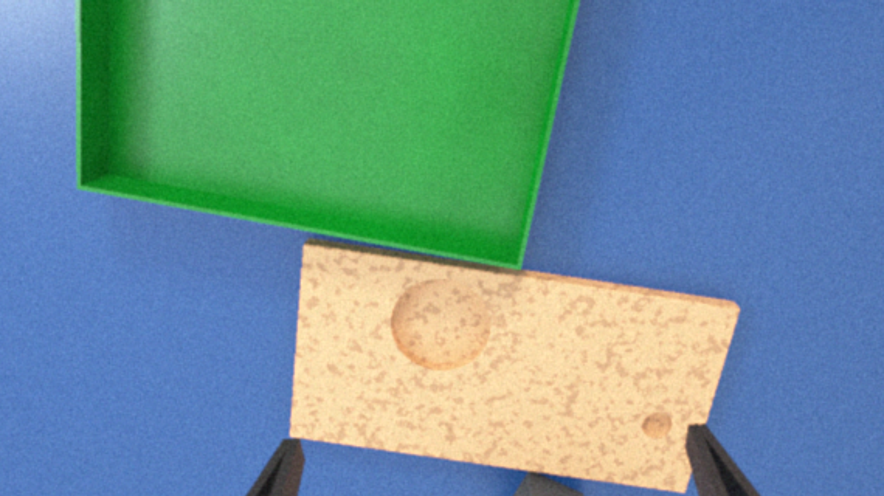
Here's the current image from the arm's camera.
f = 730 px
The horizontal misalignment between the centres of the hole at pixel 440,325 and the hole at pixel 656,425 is 100 millimetres.
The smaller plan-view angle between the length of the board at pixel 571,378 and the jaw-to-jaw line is 11°.
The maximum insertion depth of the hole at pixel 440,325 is 7 millimetres.
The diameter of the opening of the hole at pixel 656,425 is 12 millimetres.
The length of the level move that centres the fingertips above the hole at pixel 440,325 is 53 millimetres.
